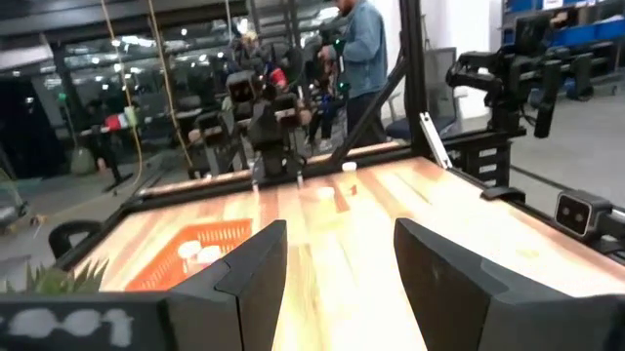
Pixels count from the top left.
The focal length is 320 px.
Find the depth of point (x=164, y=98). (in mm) 3950 millimetres.
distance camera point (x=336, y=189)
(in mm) 671 millimetres.
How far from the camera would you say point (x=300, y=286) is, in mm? 388 millimetres.
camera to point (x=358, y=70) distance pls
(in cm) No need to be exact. 219 centimetres.
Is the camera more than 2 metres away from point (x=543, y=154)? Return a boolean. True
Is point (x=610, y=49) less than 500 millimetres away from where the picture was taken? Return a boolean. False
